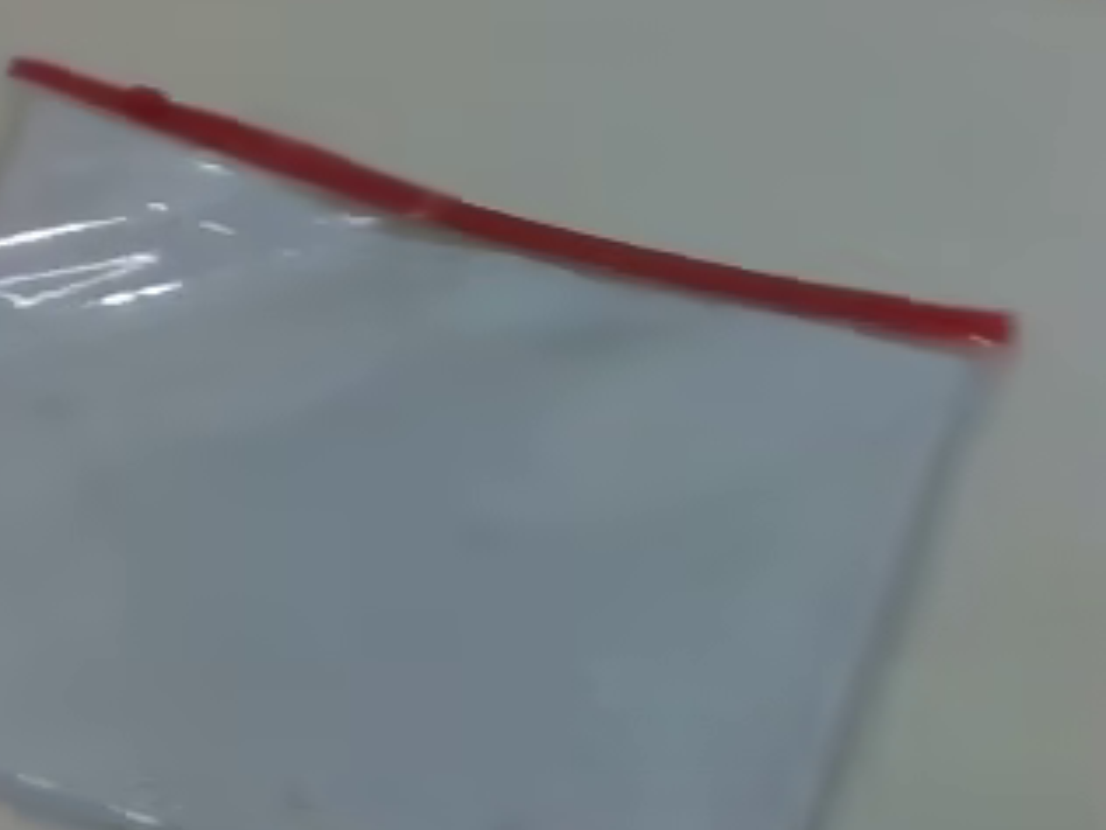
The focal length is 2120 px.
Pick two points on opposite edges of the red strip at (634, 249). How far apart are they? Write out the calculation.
True size ≈ 30.7 cm
Opposite edges: (81, 104), (1002, 346)
Size in the image = √((1002 − 81)² + (346 − 104)²) = 952 px
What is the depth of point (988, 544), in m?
0.57
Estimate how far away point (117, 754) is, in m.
0.56
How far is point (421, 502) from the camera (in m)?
0.59
